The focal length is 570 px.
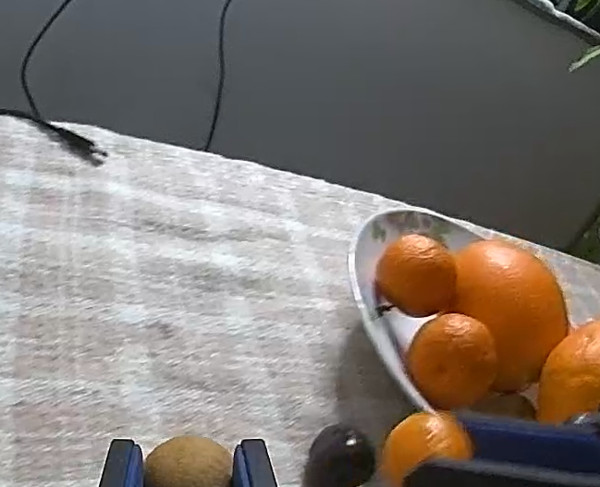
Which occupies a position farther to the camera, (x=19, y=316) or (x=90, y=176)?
(x=90, y=176)

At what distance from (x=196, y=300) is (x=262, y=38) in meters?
0.406

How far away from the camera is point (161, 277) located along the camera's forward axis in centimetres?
23.1

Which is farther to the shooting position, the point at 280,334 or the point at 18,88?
the point at 18,88

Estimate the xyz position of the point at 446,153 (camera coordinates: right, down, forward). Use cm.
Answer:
(20.2, -12.4, 76.0)

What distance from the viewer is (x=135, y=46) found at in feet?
1.704

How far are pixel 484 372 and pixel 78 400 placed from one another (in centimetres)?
15.7

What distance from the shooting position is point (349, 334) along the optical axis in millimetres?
264

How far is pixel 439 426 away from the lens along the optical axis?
14.8 centimetres

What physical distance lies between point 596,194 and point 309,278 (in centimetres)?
85.7

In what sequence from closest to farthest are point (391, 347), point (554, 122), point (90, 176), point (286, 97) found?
point (391, 347)
point (90, 176)
point (286, 97)
point (554, 122)

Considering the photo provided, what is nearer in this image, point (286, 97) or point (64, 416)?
point (64, 416)

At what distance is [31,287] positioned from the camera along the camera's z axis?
0.636ft

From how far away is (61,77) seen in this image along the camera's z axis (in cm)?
51.0

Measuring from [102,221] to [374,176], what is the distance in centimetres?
54.5

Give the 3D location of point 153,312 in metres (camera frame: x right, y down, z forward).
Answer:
(-0.057, 0.027, 0.215)

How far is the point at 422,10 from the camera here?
597 millimetres

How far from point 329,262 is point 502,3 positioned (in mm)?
497

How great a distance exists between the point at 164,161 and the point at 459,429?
217mm

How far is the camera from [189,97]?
0.581 metres

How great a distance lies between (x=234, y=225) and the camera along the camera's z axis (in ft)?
0.931

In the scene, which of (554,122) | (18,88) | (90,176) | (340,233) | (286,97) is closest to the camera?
(90,176)

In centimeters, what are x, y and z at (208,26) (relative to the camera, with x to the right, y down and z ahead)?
(-8.3, -21.7, 53.3)
